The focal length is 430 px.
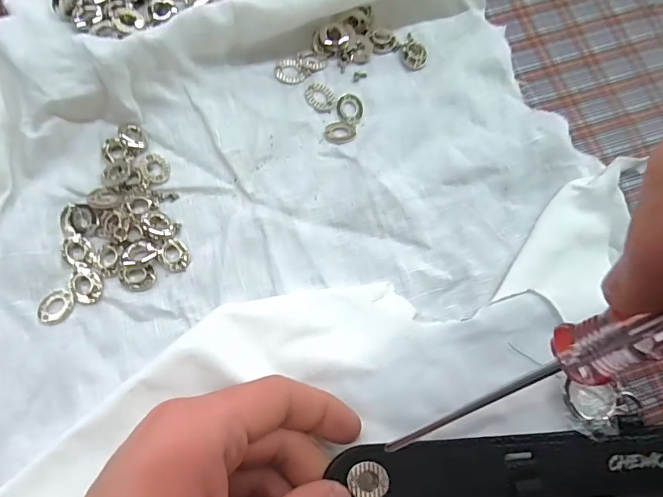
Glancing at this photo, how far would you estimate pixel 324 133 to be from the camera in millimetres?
229

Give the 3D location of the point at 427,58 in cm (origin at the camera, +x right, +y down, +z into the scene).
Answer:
(5.3, -10.6, 24.4)

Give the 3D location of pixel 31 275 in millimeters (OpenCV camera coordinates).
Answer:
(-140, 13, 196)

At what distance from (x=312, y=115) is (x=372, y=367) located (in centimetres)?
13.3

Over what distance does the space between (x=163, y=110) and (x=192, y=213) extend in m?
0.06

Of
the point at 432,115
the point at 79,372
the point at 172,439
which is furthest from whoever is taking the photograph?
the point at 432,115

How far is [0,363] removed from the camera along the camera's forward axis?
7.32 inches

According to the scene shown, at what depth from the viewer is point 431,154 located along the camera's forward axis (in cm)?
23.0

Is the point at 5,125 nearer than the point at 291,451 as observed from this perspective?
No

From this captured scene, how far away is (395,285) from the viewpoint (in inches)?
8.24

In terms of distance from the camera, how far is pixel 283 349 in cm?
19.2

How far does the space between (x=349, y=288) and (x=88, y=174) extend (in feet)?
0.47

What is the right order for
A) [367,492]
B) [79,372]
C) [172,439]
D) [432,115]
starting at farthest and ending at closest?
[432,115] > [79,372] > [367,492] > [172,439]

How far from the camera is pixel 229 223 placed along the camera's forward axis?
211 mm

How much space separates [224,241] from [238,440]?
0.10 meters

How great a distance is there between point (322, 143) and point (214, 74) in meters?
0.07

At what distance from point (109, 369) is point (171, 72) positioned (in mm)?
151

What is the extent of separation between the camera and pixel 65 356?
19.1cm

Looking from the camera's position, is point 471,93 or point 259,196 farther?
point 471,93

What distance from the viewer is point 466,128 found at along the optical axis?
23.5cm

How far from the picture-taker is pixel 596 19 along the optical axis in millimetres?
260

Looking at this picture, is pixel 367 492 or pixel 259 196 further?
pixel 259 196

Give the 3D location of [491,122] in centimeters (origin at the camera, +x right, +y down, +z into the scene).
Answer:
(8.5, -6.8, 23.7)
